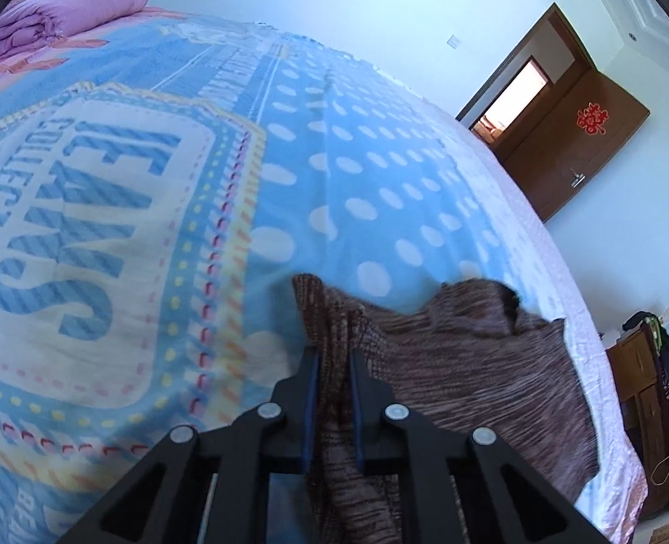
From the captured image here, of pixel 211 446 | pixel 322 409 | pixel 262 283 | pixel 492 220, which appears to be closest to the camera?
pixel 211 446

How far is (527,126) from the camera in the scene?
2091 mm

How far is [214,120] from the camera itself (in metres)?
0.217

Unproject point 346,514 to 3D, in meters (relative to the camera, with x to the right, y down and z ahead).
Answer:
(0.005, 0.099, 0.086)

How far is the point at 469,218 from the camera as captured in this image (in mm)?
364

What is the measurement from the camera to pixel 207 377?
0.368 ft

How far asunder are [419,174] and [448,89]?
202.1 centimetres

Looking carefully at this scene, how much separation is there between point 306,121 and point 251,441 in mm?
325

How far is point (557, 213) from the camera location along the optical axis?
74.02 inches

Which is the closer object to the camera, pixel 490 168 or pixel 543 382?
pixel 543 382

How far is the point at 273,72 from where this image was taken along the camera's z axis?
0.362m

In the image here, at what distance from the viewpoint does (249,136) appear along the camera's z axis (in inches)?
8.93

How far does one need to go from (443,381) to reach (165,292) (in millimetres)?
170

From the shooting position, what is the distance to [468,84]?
1.712m

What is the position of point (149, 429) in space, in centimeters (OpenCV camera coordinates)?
(-7.5, 6.3, 8.5)

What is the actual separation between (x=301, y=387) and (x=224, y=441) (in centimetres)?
3.1

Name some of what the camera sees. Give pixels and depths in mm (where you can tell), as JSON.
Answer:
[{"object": "brown knitted sweater", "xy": [472, 368], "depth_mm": 182}, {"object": "folded pink quilt", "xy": [56, 12]}, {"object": "open brown door", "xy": [570, 148]}, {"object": "wooden cabinet", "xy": [641, 386]}]

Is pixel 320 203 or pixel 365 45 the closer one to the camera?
pixel 320 203
